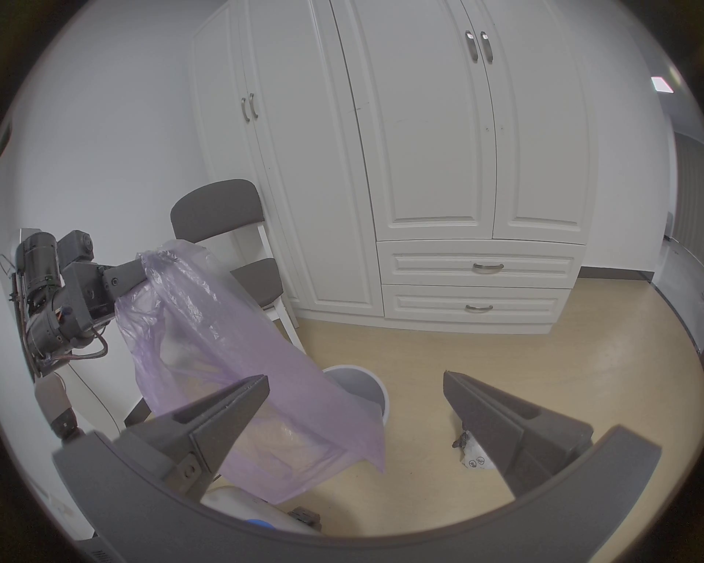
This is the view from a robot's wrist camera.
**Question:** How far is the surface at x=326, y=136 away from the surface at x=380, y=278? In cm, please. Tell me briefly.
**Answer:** Straight line: 54.9 cm.

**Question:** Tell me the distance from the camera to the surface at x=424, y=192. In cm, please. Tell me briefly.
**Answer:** Looks like 53.5 cm.

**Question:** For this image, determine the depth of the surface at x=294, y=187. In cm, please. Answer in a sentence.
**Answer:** It's 65.9 cm away.

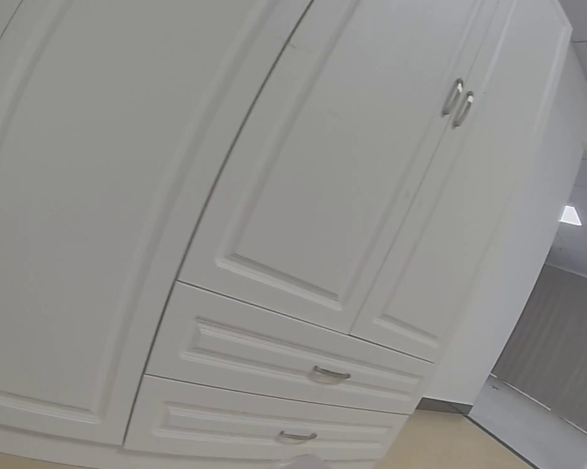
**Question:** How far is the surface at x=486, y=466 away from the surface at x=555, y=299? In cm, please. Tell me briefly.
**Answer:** Straight line: 580.5 cm.

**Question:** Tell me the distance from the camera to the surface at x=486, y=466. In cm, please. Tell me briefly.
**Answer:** Looks like 125.1 cm.

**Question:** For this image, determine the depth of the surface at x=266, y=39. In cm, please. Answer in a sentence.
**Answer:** It's 53.0 cm away.

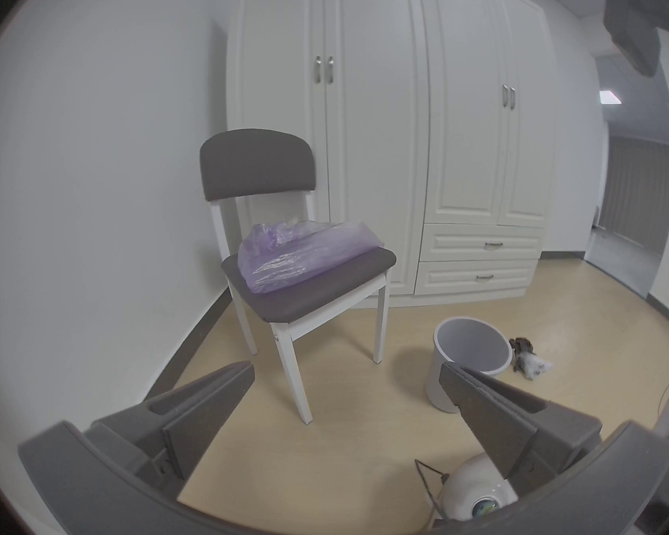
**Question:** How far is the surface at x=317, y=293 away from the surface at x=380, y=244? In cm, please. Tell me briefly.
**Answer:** Straight line: 28.9 cm.

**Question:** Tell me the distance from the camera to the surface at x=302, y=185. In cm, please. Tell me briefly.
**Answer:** Looks like 70.0 cm.

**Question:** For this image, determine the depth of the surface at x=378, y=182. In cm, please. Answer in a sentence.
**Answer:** It's 75.9 cm away.

